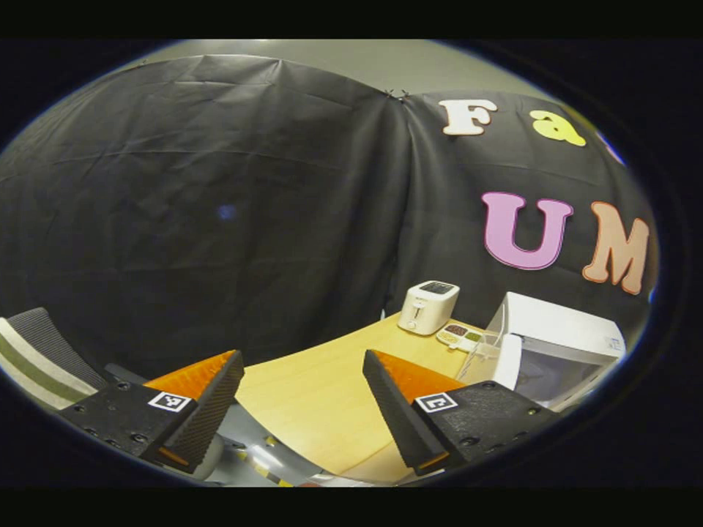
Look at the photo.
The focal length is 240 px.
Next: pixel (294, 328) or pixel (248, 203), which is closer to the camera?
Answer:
pixel (248, 203)
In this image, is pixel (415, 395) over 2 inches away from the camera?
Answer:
yes
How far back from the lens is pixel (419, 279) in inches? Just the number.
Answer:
33.3
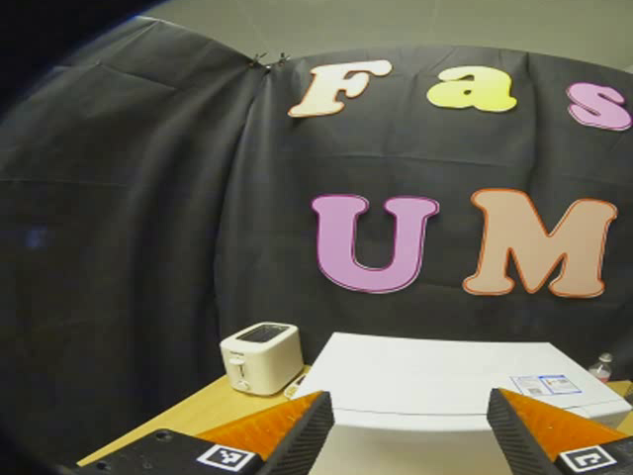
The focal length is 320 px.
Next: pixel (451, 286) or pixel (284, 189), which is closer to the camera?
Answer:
pixel (451, 286)
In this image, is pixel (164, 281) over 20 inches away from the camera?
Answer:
yes
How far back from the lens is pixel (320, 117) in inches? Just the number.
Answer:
31.3
